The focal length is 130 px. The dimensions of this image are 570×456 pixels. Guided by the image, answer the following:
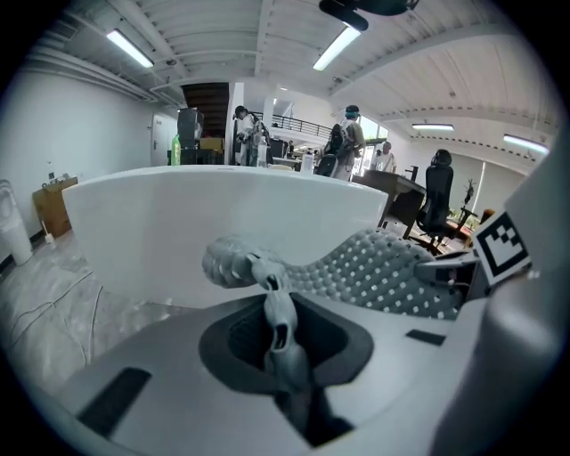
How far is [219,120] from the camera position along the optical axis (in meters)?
3.171

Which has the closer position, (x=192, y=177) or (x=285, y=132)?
(x=192, y=177)

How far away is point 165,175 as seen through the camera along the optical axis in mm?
263

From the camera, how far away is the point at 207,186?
30.3 cm

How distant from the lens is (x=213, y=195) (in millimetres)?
316

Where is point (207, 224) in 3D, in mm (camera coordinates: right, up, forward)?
(-213, 10, 345)

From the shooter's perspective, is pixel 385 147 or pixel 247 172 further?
pixel 385 147

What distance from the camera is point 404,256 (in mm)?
213

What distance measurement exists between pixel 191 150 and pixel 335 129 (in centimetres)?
260.6

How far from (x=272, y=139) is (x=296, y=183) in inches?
135.00

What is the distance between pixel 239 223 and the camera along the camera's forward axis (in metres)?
0.363

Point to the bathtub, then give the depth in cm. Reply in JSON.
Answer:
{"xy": [177, 223], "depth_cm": 32.1}

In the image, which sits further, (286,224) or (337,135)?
(337,135)

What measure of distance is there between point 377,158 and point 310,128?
237.60 inches

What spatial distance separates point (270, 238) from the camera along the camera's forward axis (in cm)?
40.3

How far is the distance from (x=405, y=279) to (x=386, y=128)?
216.20 inches

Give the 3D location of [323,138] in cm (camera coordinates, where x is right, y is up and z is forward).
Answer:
(247.3, 556.0, 721.4)

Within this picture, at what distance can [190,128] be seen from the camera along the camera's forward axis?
2.394m

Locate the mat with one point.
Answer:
[375, 272]
